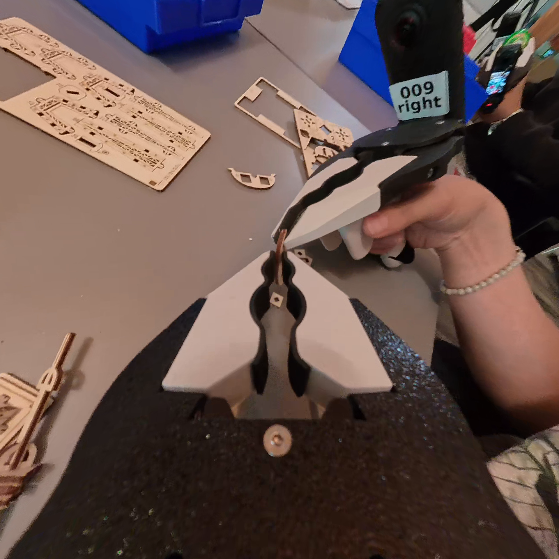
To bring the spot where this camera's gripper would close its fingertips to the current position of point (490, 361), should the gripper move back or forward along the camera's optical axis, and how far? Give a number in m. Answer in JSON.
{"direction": "forward", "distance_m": 0.092}

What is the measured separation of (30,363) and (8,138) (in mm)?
146

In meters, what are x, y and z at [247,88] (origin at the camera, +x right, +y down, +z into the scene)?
(-0.039, -0.232, 0.285)

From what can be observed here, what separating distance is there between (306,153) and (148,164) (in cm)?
17.0

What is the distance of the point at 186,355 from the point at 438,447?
6.9 centimetres

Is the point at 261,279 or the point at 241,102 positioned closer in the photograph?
the point at 261,279

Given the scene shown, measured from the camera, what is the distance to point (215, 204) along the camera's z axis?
19.4 cm

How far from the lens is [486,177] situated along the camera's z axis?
2.342 feet

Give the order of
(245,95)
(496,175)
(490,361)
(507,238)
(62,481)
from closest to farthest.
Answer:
(62,481) < (507,238) < (490,361) < (245,95) < (496,175)

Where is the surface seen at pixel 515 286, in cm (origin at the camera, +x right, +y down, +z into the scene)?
(21.4, 0.6, 21.3)

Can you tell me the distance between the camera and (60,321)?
0.123 metres

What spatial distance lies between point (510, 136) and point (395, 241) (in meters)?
0.738

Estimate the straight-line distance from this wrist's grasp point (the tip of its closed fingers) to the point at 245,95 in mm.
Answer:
236

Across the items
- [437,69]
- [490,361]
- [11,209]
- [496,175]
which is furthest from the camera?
[496,175]

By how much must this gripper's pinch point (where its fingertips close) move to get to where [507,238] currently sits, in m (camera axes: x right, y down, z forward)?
(0.189, -0.020, 0.042)

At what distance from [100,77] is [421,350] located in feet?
1.214

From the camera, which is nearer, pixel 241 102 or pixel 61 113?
pixel 61 113

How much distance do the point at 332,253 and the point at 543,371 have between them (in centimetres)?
23.3

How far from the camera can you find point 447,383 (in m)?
0.276

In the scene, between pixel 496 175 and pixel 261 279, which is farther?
pixel 496 175

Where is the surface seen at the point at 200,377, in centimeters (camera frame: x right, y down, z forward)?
(-2.3, 2.8, 6.7)

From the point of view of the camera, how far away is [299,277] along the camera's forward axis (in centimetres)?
11.0

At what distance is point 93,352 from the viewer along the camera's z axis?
123 millimetres

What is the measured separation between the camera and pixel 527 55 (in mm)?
493

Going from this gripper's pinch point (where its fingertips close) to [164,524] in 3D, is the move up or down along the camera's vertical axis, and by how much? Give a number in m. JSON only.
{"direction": "down", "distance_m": 0.056}

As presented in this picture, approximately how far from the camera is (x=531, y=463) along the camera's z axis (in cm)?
17.2

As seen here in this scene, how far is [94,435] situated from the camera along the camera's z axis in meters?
0.054
